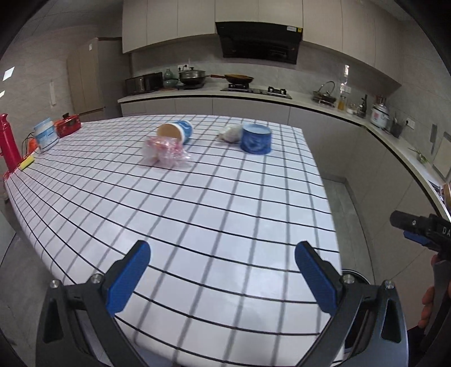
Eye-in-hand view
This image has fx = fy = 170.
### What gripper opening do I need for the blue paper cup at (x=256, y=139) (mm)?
70 mm

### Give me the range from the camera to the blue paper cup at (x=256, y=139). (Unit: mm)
367 mm

